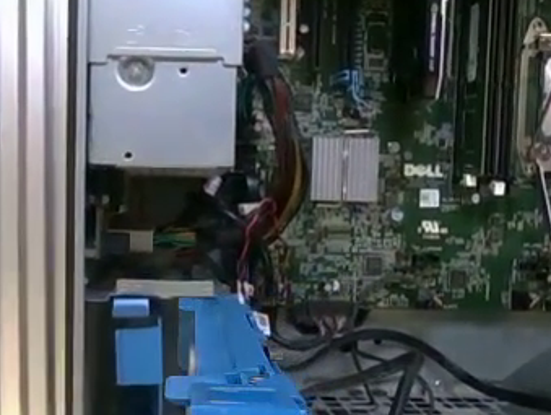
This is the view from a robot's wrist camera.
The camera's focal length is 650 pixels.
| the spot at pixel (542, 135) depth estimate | 46.8 centimetres |
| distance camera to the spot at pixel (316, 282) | 44.8 centimetres |
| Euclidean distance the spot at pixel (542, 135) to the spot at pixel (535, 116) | 1.4 centimetres |
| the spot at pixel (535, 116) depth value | 46.9 centimetres |
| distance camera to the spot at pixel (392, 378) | 47.2 centimetres |
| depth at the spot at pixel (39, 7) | 43.6 centimetres |
